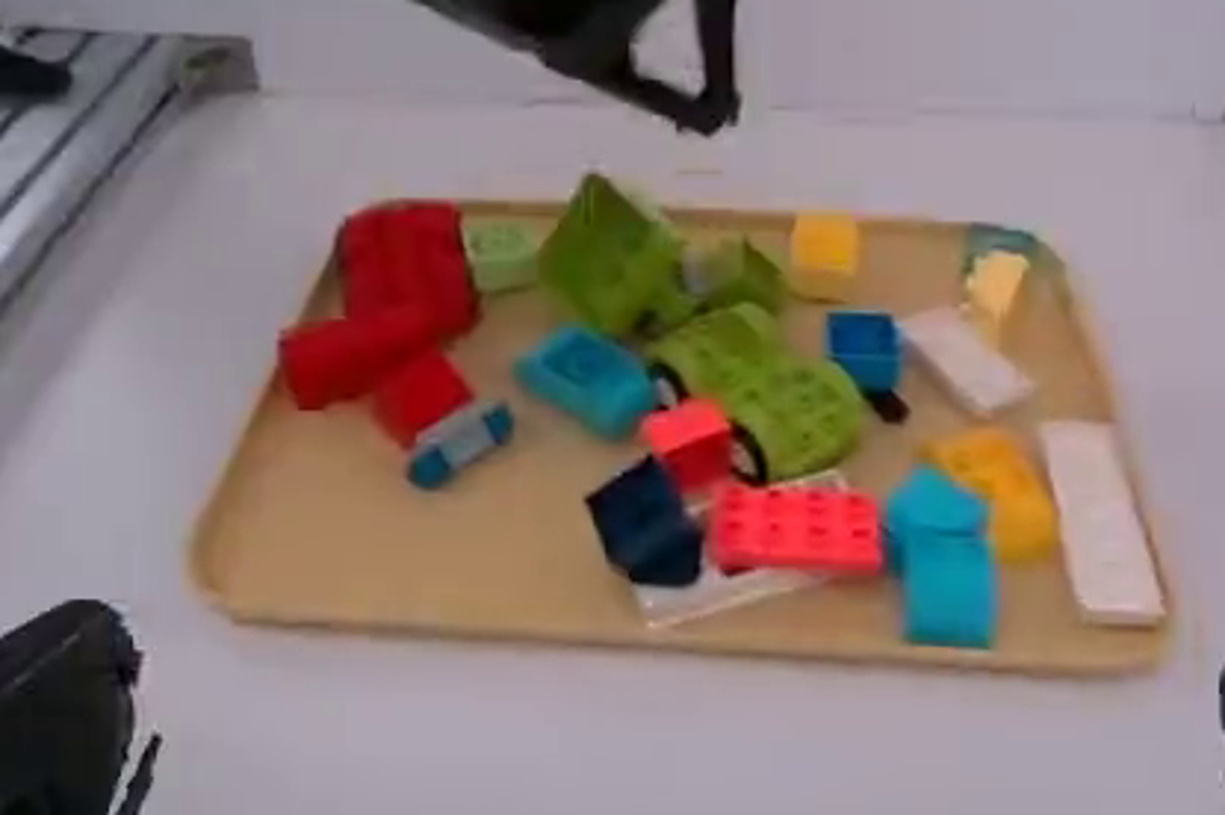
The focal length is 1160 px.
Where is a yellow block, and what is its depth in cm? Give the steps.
Pixel: (987, 459)
Edges: (963, 436), (1048, 553)
Apparent span = sqrt((1048 - 963)^2 + (553 - 436)^2) = 145 px
Actual span ≈ 5.7 cm
Depth = focal length * actual span / apparent span = 1160 * 5.7 / 145 = 45.6 cm
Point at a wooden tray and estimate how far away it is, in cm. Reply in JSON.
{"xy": [311, 532], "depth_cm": 46.3}
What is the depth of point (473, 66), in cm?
74.0
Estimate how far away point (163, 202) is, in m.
0.651
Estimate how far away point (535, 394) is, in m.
0.527
